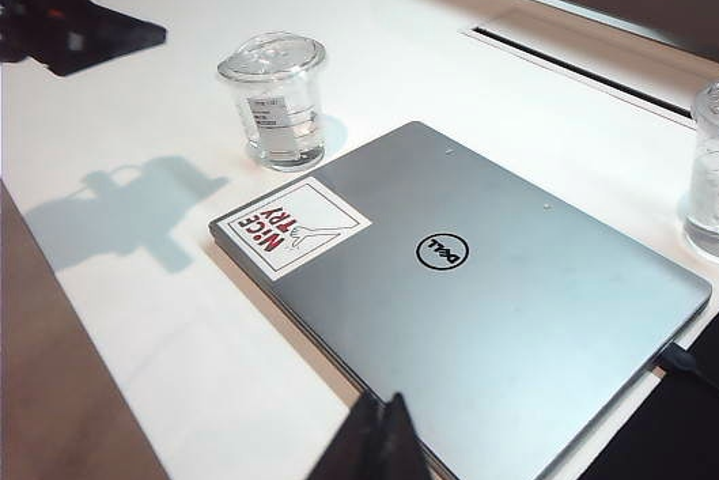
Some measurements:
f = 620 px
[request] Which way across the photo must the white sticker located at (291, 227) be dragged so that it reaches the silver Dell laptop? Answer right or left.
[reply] right
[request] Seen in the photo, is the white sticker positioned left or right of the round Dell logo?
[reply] left
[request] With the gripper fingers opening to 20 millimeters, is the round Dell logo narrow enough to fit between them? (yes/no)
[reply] no
